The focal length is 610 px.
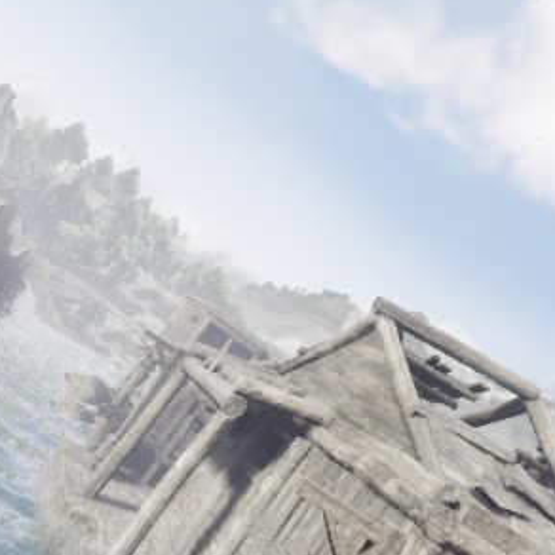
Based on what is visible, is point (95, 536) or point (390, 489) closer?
point (390, 489)

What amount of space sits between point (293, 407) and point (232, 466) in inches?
116

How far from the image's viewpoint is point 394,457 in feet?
35.5

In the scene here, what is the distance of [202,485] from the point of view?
16.3 m

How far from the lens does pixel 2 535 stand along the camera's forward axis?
14.1 meters

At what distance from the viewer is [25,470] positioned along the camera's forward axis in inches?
787

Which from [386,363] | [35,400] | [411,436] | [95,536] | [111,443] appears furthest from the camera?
[35,400]

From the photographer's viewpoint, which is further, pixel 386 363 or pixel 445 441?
pixel 386 363

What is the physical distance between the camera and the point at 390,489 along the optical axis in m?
10.1

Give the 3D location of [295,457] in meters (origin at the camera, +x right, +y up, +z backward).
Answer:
(0.42, -4.11, -13.19)

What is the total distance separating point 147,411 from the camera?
662 inches

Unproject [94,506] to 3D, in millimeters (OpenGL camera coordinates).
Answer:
(-5062, -6408, -16138)

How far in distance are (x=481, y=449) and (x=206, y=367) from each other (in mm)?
7072

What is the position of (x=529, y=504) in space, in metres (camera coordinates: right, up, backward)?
(4.92, -4.46, -11.16)

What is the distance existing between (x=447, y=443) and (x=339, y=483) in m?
2.31

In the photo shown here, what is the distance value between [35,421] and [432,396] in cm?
1763

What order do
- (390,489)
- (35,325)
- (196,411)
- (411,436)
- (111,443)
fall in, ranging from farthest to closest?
(35,325), (196,411), (111,443), (411,436), (390,489)

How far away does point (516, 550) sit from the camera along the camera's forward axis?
9.73m

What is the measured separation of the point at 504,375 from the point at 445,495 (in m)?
6.01

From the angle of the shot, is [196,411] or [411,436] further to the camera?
[196,411]

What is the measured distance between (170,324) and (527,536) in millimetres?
37179

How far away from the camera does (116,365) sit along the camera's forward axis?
224 feet

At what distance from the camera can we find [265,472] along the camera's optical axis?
1398cm
